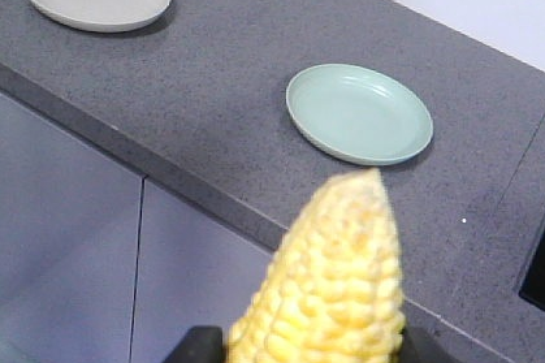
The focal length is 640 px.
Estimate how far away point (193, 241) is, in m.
0.800
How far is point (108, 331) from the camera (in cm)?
106.3
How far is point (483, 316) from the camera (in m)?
0.670
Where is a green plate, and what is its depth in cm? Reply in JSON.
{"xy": [353, 111], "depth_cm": 85.8}
